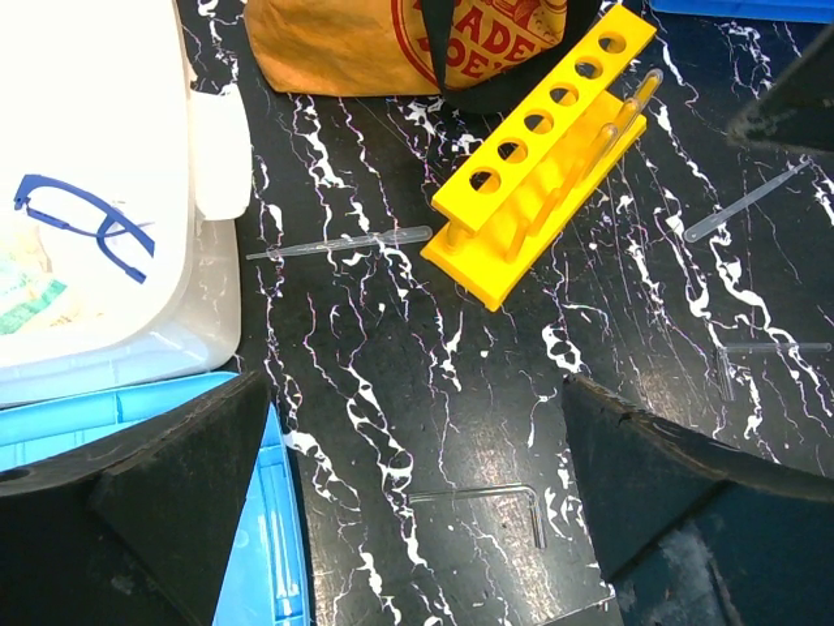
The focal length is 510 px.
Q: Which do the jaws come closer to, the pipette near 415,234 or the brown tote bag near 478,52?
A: pipette
